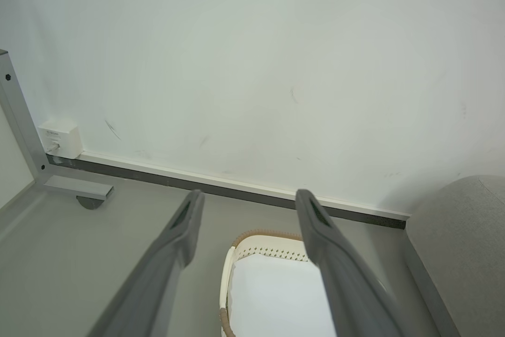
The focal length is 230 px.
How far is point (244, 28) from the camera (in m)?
0.483
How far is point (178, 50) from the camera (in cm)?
51.9
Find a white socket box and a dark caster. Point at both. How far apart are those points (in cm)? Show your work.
White socket box: at (61, 138), depth ≈ 62.7 cm
Dark caster: at (90, 202), depth ≈ 62.0 cm
Gap in the image plane ≈ 20.2 cm
Depth gap = 62.7 - 62.0 = 0.7 cm
Distance = √(gap in the image plane² + depth gap²) = √(20.2² + 0.7²) = 20.2 cm
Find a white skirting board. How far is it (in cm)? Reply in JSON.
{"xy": [225, 182], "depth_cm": 73.1}
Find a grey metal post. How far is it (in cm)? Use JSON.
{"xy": [10, 103], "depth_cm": 44.6}
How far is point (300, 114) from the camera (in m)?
0.590
